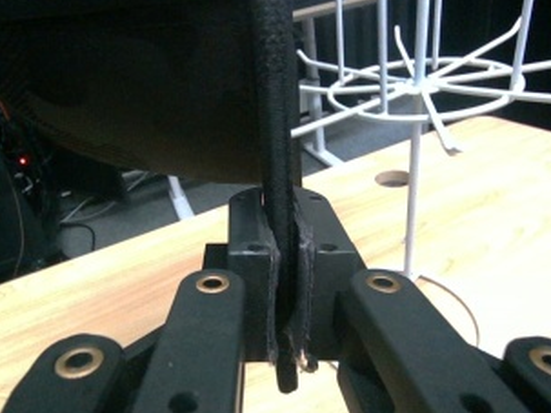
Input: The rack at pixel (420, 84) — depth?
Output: 23.3 cm
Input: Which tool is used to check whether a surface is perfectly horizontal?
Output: A spirit level
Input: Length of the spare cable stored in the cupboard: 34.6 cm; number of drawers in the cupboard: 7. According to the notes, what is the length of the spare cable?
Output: The spare cable is 34.6 cm long.
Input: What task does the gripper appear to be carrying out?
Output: Hanging a dark item on a rack
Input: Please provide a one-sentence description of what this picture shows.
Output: A black gripper holds the edge of a dark, curved item above a light wooden table, on which a white wire stand with several arms is placed.
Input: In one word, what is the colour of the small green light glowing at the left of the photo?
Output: Red
